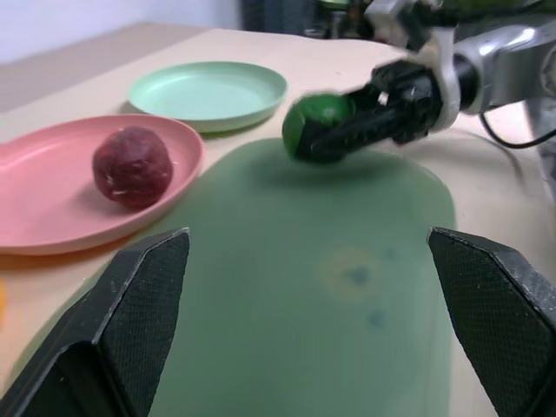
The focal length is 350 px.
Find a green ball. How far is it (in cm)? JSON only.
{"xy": [328, 109], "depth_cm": 25.4}
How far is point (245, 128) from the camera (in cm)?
37.7
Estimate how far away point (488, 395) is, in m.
0.074
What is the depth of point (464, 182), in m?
0.294
